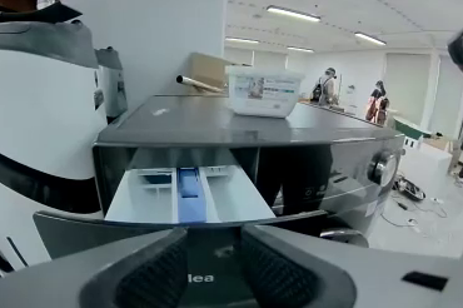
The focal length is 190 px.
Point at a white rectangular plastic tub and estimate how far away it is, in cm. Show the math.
Position in the image: (263, 92)
Edges: (230, 90), (298, 96)
Apparent size = √((298 - 230)² + (96 - 90)²) = 68 px
True size ≈ 14.3 cm
Distance = focal length · true size / apparent size = 190 · 14.3 / 68 = 40.0 cm
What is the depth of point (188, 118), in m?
0.342
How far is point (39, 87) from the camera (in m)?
0.299
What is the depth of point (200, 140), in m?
0.226
